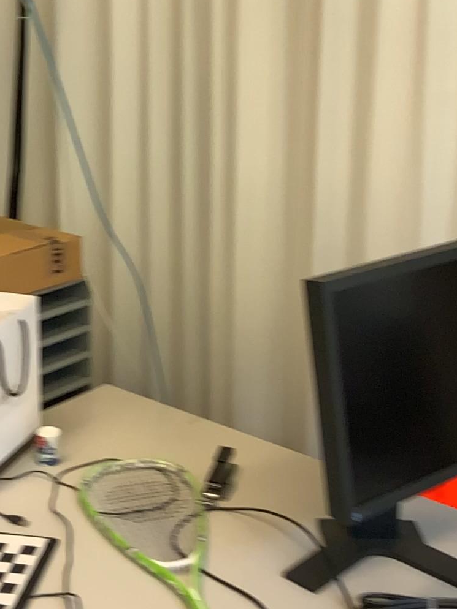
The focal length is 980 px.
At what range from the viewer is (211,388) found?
2.40 meters

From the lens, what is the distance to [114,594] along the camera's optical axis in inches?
59.0

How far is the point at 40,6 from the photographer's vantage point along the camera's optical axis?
235 centimetres

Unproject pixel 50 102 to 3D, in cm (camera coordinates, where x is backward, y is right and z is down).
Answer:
(-237, -44, -50)

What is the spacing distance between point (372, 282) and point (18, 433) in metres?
0.79

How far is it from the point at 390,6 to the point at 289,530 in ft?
3.27

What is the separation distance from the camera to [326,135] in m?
2.03

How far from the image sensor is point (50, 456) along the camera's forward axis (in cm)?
191

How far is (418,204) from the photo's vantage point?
6.54 feet

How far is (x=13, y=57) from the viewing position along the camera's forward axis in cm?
248

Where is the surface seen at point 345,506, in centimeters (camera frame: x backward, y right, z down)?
(-145, 16, 29)

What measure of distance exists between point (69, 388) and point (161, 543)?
2.13ft

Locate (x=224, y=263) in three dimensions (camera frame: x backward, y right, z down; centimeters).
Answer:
(-226, -1, -9)

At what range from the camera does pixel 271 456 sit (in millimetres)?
1933

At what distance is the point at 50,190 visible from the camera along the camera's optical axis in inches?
99.0
